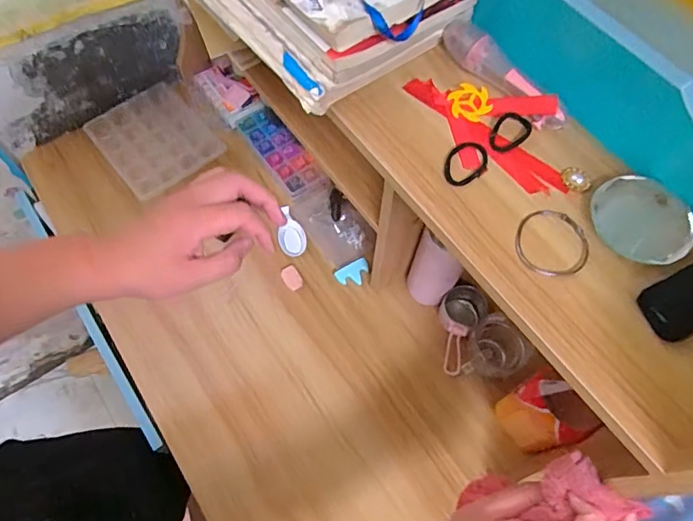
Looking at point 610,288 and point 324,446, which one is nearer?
point 610,288

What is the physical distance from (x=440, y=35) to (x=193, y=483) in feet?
2.158

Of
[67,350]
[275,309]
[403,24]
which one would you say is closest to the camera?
[403,24]

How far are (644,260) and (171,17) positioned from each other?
82.2 centimetres

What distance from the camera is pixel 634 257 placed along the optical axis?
0.375 meters

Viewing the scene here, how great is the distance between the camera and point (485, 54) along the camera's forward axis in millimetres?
447

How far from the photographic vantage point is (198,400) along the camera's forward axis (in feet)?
2.443

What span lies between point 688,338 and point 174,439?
25.85 inches

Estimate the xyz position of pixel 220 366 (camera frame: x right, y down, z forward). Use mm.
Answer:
(-194, 164, 759)

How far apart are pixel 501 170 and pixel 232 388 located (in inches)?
20.79

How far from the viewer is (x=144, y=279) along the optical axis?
40.7cm

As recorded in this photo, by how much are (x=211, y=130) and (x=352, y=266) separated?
36.9 centimetres

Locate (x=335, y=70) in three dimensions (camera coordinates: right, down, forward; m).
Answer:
(-0.010, -0.159, 0.413)

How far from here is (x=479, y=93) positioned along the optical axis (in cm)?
44.4

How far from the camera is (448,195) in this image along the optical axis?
0.406 metres

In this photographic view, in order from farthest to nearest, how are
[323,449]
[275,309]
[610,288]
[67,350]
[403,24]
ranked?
[67,350] → [275,309] → [323,449] → [403,24] → [610,288]

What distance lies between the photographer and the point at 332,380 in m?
0.742

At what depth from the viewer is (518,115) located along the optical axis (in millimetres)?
431

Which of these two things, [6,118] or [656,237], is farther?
[6,118]

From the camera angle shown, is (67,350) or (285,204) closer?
(285,204)

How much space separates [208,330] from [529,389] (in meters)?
0.475

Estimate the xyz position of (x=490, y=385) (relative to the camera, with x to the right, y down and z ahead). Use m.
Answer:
(0.216, 0.188, 0.737)

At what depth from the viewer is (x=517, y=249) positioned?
384mm
